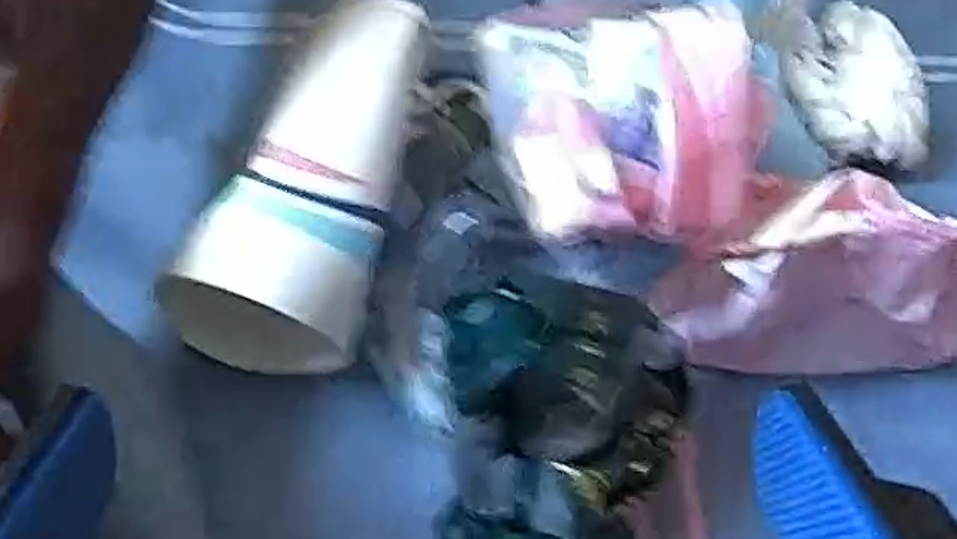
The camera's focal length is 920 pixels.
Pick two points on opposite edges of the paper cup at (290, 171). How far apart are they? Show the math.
Real span ≈ 9.6 cm
Endpoints: (246, 368), (325, 18)
Span in pixels = √((325 − 246)² + (368 − 18)²) = 359 px
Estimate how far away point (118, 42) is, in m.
0.244
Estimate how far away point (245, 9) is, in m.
0.387
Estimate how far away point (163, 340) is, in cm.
25.0
